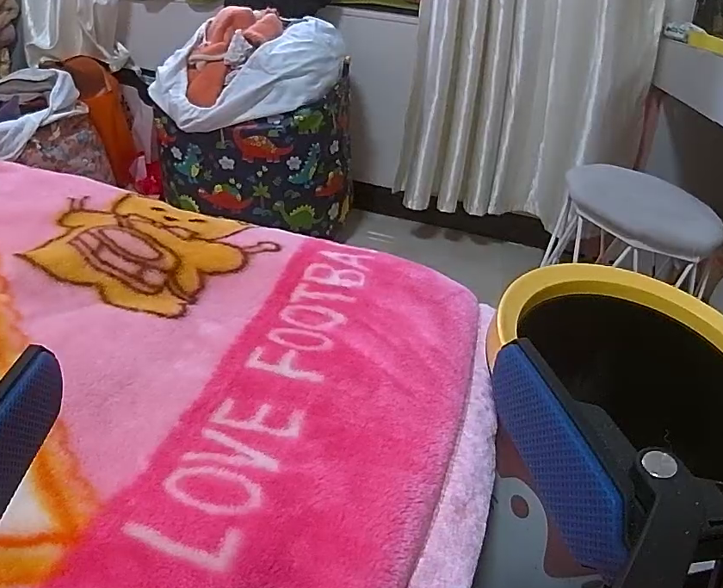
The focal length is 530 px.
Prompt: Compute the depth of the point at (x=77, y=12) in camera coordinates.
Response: 1384mm.

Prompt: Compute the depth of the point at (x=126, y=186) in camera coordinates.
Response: 1647mm.

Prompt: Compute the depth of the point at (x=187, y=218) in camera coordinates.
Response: 483mm.

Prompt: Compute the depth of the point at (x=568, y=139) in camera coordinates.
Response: 1371mm.

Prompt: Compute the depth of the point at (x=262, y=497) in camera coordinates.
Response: 252mm.

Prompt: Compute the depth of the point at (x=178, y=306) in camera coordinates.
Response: 379mm.

